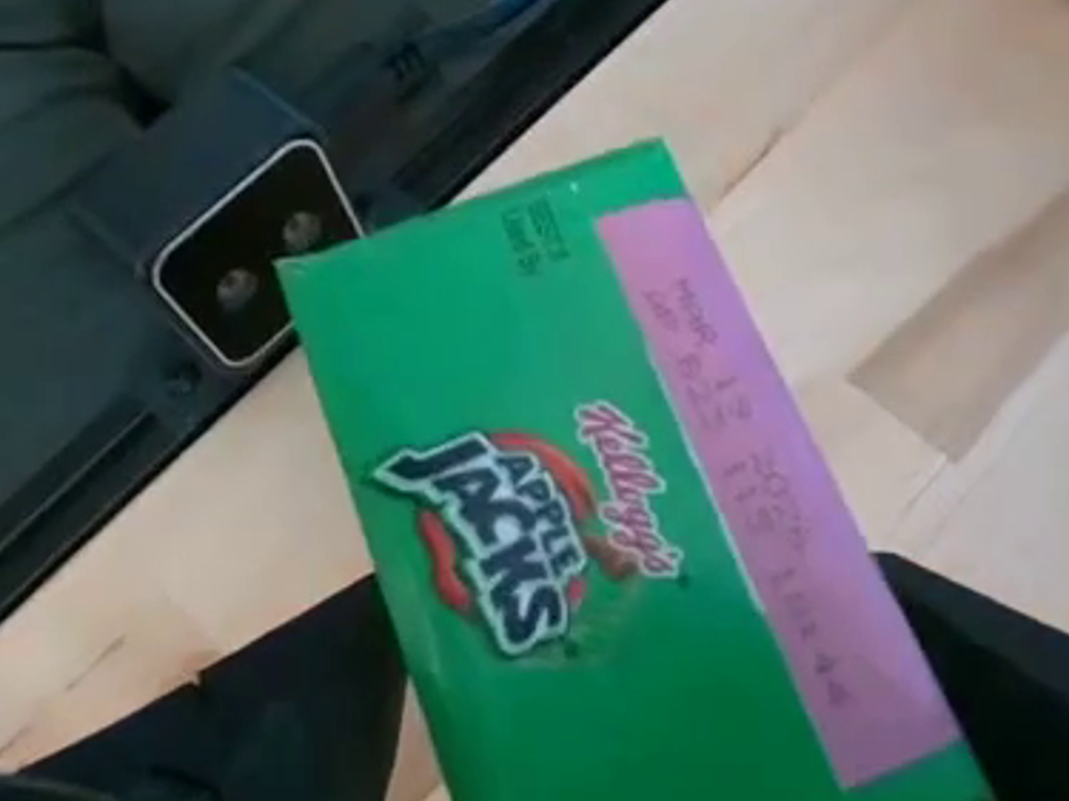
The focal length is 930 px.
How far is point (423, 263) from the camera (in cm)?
9.0
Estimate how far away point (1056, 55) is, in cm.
23.7
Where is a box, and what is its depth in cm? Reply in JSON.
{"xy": [711, 765], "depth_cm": 7.3}
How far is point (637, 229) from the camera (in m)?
0.09
